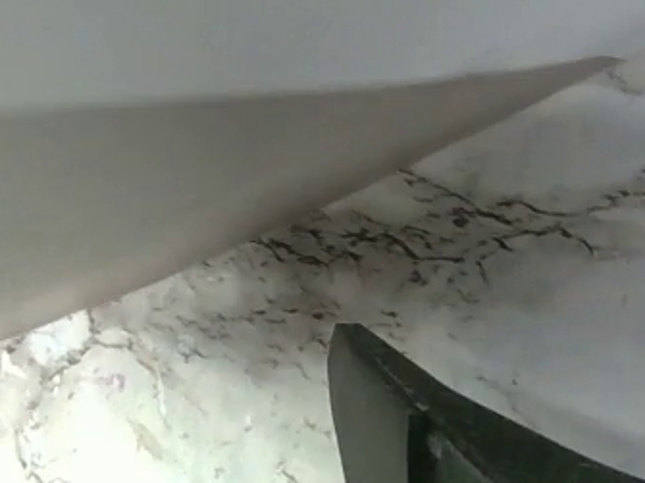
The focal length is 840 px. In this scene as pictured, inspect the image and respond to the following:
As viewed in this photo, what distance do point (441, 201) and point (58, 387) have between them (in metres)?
0.16

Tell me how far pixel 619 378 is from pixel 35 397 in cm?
20.2

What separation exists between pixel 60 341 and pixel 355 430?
0.18 m

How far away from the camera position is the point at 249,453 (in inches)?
8.87

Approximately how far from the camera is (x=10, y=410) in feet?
0.98

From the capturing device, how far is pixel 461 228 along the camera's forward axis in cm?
19.6

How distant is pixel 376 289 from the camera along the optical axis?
0.21 meters

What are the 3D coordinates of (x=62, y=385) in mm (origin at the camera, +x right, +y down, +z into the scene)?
(-91, 50, 281)

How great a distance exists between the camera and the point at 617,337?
0.17 m

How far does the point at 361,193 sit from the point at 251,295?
44 mm

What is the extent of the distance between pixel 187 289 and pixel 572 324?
0.11 meters

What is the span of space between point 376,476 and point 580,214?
0.09 meters

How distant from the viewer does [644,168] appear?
0.17 metres

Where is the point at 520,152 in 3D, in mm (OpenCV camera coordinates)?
(42, -19, 189)

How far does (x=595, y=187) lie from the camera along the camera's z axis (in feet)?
0.58

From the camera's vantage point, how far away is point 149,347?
0.26 m

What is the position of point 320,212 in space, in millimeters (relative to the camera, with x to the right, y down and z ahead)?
(-1, -8, 221)

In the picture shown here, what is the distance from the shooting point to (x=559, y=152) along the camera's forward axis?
184mm
